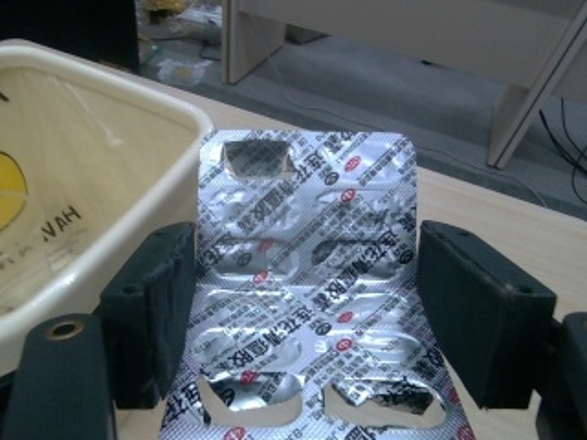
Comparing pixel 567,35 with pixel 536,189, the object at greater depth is pixel 536,189.
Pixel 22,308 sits 12 cm from the camera.
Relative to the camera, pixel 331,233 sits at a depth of 9 cm.
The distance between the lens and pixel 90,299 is 14 cm.
